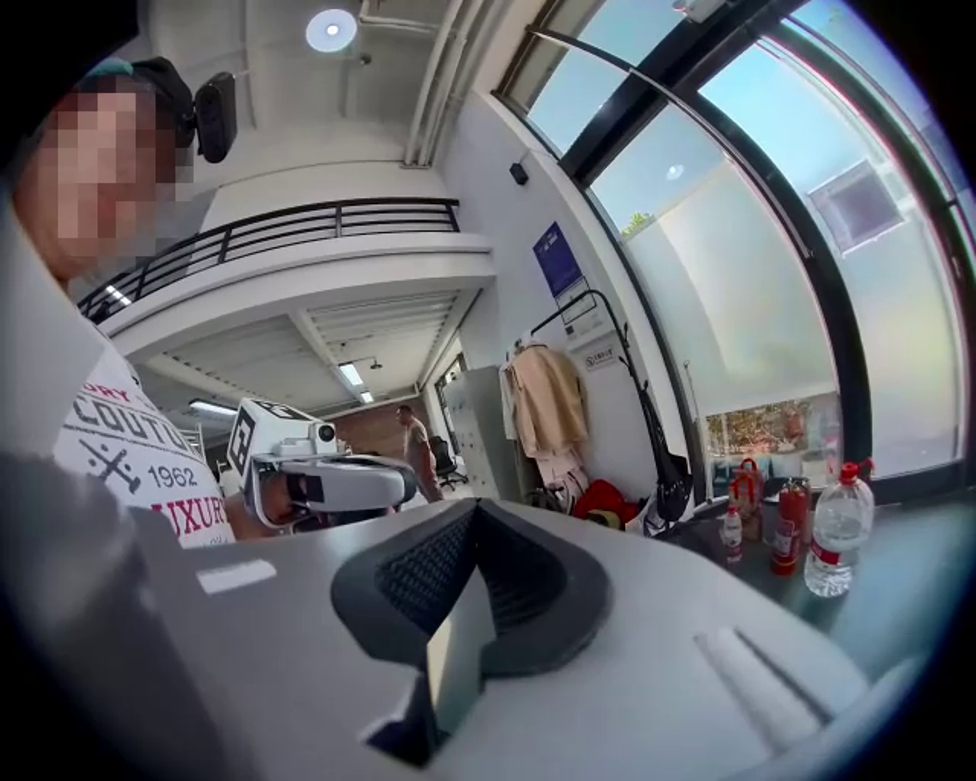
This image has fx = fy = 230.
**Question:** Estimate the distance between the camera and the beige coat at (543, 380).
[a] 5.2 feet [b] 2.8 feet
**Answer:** [a] 5.2 feet

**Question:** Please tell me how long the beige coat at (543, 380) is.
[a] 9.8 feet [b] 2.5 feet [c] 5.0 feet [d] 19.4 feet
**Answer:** [b] 2.5 feet

